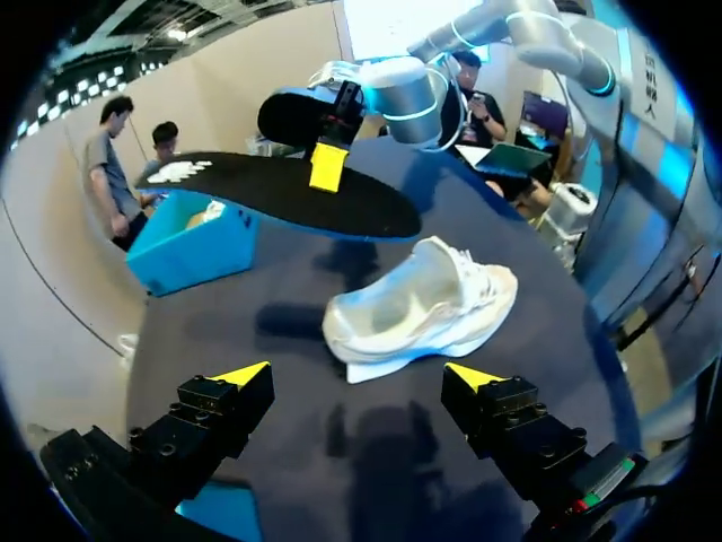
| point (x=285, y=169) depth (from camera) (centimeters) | 17 |
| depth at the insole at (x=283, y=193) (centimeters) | 15 |
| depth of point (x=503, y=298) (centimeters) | 28 |
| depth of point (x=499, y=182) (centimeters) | 104 |
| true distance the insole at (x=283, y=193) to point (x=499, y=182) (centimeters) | 128 |
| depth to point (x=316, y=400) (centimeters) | 28 |
